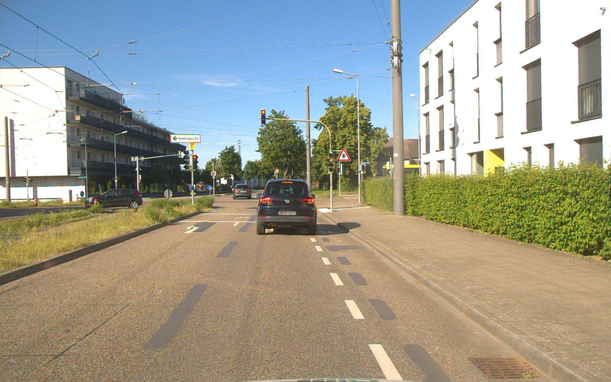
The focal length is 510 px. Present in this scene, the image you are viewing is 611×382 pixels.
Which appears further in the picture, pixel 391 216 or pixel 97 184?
pixel 97 184

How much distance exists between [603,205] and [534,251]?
1627 mm

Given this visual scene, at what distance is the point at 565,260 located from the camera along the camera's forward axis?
8870 mm

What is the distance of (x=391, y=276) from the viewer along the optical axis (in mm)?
8663

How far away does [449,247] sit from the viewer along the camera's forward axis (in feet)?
36.6

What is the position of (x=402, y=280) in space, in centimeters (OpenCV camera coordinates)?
(148, 142, 828)

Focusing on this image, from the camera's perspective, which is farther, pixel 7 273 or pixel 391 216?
pixel 391 216

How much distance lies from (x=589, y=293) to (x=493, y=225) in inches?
288

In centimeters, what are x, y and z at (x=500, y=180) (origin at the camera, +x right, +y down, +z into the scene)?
(473, -18, 1281)

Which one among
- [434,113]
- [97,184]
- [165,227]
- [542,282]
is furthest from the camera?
[97,184]

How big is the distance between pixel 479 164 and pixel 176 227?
14783mm

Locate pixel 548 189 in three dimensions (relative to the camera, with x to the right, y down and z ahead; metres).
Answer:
(4.79, 0.04, 10.36)

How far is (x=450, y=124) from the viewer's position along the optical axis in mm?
26986

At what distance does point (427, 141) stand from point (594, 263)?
77.4 feet

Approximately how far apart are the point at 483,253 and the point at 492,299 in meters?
3.88

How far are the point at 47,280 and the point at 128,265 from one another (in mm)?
1684

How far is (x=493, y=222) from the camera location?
44.5ft

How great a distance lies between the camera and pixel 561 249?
10.2m

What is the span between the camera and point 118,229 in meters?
15.1

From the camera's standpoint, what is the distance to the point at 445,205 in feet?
57.2

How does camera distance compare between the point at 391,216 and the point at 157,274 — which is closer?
the point at 157,274

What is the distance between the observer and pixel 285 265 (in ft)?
31.6

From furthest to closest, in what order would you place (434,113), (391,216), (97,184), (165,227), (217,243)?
(97,184), (434,113), (391,216), (165,227), (217,243)
